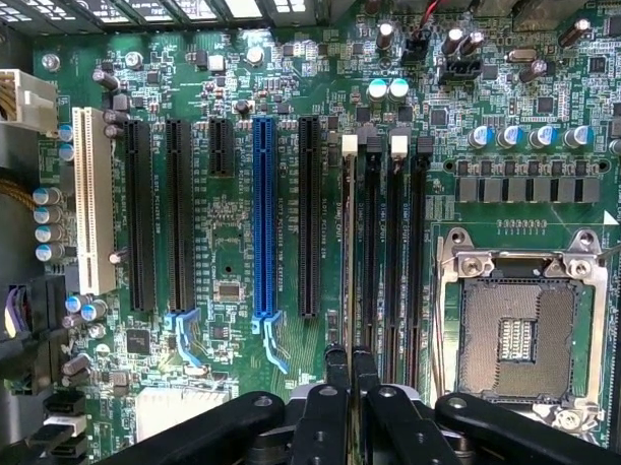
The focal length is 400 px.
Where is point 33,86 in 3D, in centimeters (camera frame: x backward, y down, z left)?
(-17.8, -6.5, 12.4)

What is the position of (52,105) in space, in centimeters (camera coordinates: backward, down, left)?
(-18.6, -6.0, 12.0)

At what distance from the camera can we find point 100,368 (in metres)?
0.20

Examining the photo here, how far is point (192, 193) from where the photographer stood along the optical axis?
19.2 centimetres

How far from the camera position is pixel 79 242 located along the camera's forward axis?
18.2 cm

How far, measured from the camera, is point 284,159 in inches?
7.34

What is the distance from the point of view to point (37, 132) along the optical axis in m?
0.20

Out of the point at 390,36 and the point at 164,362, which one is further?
the point at 164,362

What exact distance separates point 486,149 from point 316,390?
13.1 centimetres

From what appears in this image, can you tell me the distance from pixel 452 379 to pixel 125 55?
0.22m

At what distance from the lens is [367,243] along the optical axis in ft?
0.60

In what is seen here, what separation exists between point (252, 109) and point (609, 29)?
0.16 metres

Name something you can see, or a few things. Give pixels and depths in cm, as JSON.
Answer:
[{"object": "ram", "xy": [351, 247], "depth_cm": 18.4}, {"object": "bare processor socket", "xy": [516, 338], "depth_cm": 18.1}]

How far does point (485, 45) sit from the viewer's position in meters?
0.17

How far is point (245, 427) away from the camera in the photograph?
0.297 feet

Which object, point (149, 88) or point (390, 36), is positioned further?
point (149, 88)

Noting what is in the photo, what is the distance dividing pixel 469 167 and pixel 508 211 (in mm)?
27
